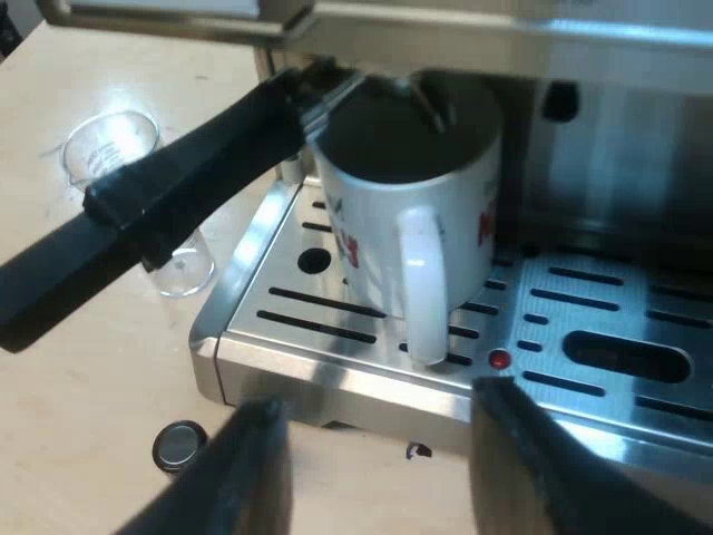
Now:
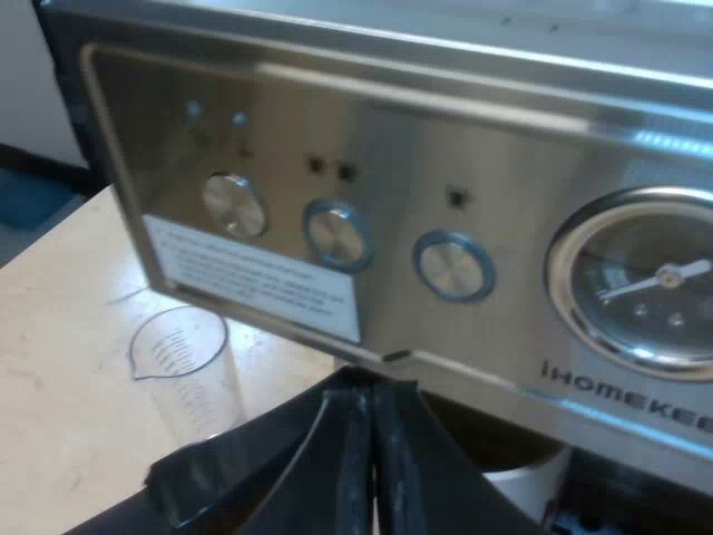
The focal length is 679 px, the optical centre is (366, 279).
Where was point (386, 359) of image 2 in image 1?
[287, 27]
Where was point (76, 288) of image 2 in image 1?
[7, 147]
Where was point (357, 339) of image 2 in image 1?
[256, 12]
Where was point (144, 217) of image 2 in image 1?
out of view
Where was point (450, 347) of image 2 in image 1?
out of view
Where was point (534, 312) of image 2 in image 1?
out of view
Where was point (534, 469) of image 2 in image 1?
[460, 173]
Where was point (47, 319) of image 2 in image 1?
out of view
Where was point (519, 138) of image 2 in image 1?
out of view
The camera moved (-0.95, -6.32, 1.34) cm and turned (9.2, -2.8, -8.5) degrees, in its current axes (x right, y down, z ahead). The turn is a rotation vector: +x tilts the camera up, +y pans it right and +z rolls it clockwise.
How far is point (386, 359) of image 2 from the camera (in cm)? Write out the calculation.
In image 1: (287, 27)
Lens distortion: small
With the camera's turn undone = (287, 27) rotated by (-9.2, 2.8, 8.5) degrees = (352, 139)
Disparity in y = 139 − 359 = -220 px
Pixels from centre = 139 − 279 = -140 px
Depth = (focal length × move down − pixels from centre × move ahead) ÷ disparity = (679 × (-6.32) − (-140) × 1.34) ÷ (-220) = (-4291.28 − (-187.6)) ÷ (-220) = -4103.68 ÷ (-220) = 18.7 cm
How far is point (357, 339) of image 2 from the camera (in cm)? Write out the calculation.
In image 1: (256, 12)
Lens distortion: small
With the camera's turn undone = (256, 12) rotated by (-9.2, 2.8, 8.5) degrees = (325, 122)
Disparity in y = 122 − 339 = -217 px
Pixels from centre = 122 − 279 = -157 px
Depth = (focal length × move down − pixels from centre × move ahead) ÷ disparity = (679 × (-6.32) − (-157) × 1.34) ÷ (-217) = (-4291.28 − (-210.38)) ÷ (-217) = -4080.9 ÷ (-217) = 18.8 cm
